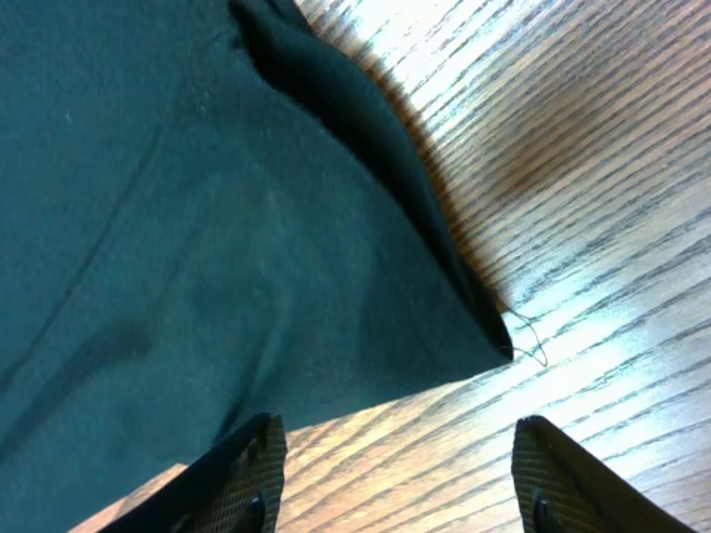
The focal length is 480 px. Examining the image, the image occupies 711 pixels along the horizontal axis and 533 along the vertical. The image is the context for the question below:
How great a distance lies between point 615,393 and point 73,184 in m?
0.187

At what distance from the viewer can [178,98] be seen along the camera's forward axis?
0.456 feet

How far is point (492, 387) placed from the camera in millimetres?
156

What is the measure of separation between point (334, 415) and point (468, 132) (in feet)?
0.357

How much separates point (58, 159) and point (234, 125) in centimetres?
6.8

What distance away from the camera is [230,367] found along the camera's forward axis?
0.177 metres

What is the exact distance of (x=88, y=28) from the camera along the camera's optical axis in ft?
0.463

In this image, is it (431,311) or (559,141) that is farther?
(431,311)

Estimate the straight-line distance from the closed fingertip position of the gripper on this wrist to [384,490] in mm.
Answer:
111

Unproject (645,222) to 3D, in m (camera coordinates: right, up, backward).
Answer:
(0.076, 0.012, -0.120)

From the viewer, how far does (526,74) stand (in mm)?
114

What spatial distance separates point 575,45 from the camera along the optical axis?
108mm

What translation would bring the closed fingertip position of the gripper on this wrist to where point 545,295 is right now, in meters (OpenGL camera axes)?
(0.048, 0.026, -0.042)

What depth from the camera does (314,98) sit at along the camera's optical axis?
0.128 metres

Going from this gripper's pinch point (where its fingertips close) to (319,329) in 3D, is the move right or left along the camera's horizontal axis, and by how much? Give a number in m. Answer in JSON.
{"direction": "left", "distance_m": 0.020}

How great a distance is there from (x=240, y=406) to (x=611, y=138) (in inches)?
6.03

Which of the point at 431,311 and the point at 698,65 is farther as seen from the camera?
the point at 431,311

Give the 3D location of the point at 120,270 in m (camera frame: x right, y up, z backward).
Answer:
(-0.081, -0.001, -0.173)

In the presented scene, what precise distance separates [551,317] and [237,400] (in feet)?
0.382

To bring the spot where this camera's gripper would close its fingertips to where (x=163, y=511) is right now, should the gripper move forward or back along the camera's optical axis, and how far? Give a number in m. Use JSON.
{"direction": "back", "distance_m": 0.035}

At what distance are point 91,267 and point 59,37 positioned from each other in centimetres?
7.3

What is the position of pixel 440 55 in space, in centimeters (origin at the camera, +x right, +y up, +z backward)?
(2.2, 5.3, -11.9)

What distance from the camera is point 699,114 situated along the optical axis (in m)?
0.106

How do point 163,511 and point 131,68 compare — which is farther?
point 131,68

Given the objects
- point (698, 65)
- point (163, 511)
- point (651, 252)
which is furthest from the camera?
point (651, 252)

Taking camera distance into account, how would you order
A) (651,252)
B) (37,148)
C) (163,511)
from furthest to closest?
(37,148)
(651,252)
(163,511)

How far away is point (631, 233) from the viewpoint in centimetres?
12.2
